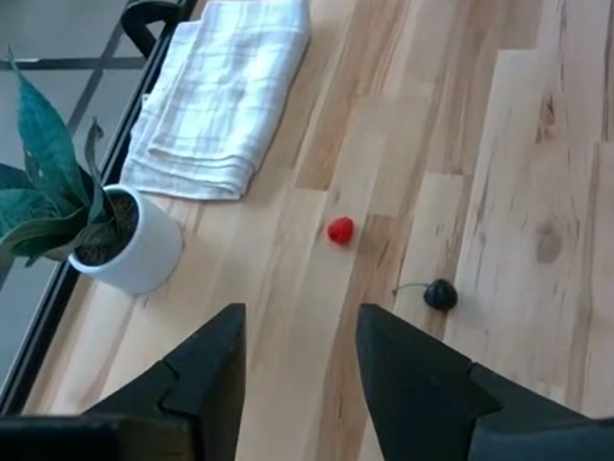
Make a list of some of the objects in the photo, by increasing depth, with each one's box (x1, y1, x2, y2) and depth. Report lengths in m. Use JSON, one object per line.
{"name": "dark cherry", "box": [423, 279, 458, 313], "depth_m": 0.365}
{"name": "red raspberry", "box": [327, 217, 354, 246], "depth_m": 0.421}

